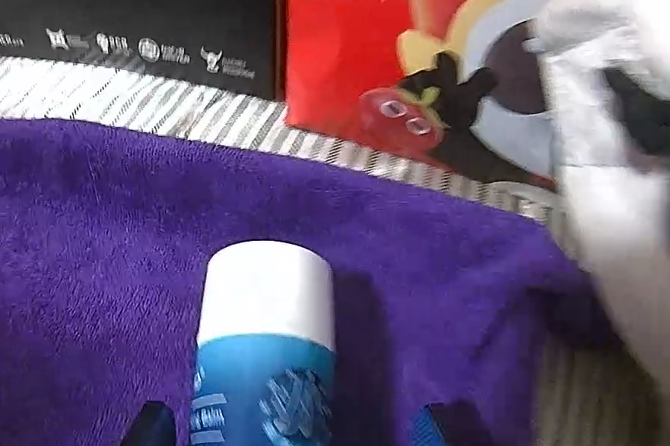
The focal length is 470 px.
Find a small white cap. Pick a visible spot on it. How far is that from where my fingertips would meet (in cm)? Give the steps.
Where the fingertips would meet: pixel (299, 420), depth ≈ 12.9 cm
Small white cap: pixel (262, 286), depth ≈ 11.4 cm
Forward = object depth − fingertip depth = 11.4 − 12.9 = -1.5 cm
Right of the fingertips ≈ -0.9 cm
Down from the fingertips ≈ -3.8 cm
Distance = √(forward² + right² + down²) = √((-1.5)² + (-0.9)² + (-3.8)²) = 4.2 cm
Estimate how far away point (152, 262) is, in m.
0.154
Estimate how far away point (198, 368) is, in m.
0.112
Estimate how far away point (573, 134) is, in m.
0.092
